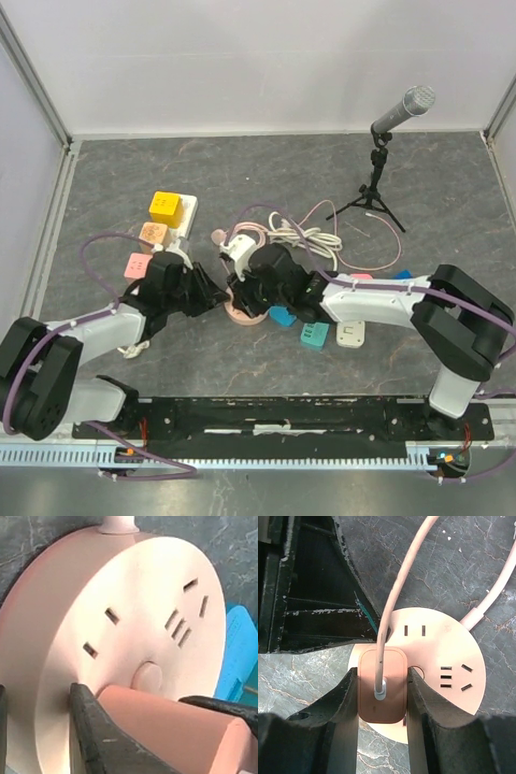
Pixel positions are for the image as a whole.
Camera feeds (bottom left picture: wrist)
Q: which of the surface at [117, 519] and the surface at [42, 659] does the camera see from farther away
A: The surface at [117, 519]
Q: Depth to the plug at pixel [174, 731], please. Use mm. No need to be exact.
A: 140 millimeters
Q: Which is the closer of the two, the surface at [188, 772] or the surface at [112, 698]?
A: The surface at [188, 772]
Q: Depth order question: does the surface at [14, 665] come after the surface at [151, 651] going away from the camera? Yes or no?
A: No
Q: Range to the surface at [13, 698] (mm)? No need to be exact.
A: 147 millimeters
